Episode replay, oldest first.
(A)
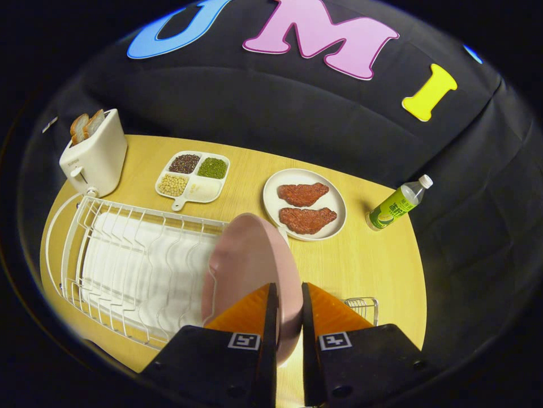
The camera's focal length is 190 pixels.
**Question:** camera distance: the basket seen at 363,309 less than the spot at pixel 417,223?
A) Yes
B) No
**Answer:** A)

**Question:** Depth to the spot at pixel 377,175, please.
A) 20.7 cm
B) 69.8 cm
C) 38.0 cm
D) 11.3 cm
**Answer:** B)

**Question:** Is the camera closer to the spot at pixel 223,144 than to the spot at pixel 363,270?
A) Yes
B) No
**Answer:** B)

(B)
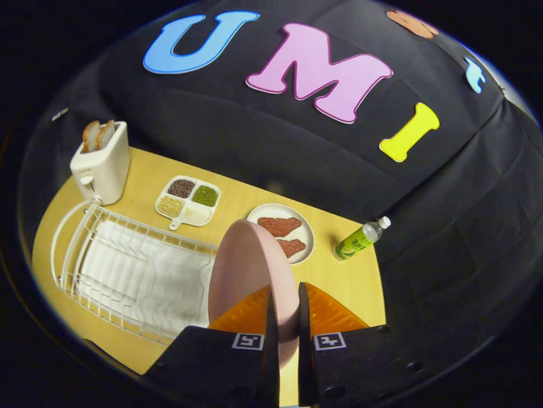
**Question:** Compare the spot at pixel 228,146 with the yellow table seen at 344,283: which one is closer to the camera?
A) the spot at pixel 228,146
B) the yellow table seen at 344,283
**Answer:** B)

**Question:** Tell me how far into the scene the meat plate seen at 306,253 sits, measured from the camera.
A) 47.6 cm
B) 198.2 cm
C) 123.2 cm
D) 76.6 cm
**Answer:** A)

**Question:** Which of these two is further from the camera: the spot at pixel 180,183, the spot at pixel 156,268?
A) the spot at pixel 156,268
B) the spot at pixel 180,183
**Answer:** B)

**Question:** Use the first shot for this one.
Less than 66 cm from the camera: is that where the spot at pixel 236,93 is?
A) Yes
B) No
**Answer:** A)

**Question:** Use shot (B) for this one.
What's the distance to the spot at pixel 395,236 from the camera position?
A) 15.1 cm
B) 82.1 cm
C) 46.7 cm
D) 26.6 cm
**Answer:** B)

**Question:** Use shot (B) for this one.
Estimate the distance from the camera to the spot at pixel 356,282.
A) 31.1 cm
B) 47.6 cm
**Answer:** B)

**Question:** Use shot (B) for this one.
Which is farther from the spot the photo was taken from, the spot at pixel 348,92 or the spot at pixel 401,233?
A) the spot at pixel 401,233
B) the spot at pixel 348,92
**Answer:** A)

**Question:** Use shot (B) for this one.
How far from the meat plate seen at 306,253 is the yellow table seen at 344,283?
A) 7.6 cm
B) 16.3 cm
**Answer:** B)

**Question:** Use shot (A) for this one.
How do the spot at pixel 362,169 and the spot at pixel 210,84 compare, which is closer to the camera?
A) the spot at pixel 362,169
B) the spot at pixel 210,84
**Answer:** B)

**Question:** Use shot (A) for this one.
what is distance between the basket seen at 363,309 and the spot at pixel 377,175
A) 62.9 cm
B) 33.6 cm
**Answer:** A)

